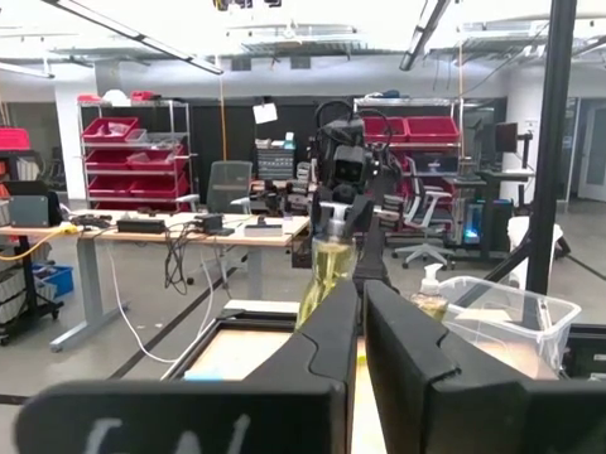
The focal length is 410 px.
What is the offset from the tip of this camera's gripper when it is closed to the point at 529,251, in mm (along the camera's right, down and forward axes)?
(475, 33, 745)

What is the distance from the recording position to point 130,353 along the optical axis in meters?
2.55

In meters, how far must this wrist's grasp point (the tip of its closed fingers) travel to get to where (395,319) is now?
0.03

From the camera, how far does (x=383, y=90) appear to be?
525.7 cm

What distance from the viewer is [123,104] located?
4905mm

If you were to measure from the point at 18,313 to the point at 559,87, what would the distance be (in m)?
3.23

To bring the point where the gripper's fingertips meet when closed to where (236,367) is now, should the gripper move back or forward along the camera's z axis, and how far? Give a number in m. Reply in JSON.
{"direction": "forward", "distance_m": 0.719}

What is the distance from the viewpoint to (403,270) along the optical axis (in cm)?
405.4

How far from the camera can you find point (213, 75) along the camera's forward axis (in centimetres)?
555.2

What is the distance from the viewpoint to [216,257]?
381.5 cm

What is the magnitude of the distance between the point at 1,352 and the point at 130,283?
4.180 ft

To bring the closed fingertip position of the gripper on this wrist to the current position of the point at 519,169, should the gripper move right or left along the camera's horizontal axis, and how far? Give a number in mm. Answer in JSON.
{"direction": "right", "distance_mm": 2186}

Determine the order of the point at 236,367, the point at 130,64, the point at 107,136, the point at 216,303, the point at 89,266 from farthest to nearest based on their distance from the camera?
the point at 130,64 > the point at 107,136 > the point at 216,303 > the point at 89,266 > the point at 236,367

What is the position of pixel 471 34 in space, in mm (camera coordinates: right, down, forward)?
(2002, -2283, 4731)

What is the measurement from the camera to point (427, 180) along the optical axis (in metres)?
4.51

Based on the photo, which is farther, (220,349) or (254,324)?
(254,324)

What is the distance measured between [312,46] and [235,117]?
55.24 inches

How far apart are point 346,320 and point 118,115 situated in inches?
219.29

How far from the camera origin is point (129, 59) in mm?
5633

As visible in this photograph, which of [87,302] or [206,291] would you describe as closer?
[87,302]

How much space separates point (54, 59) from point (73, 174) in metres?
1.56

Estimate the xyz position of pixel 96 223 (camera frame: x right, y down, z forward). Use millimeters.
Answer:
(-1211, -18, 2466)

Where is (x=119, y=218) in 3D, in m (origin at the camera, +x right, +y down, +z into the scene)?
(-1.124, -0.050, 2.569)

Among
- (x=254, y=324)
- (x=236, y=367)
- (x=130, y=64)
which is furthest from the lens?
(x=130, y=64)

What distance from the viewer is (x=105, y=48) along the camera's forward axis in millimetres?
5478

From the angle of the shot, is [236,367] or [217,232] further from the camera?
[217,232]

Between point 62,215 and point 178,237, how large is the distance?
35.72 inches
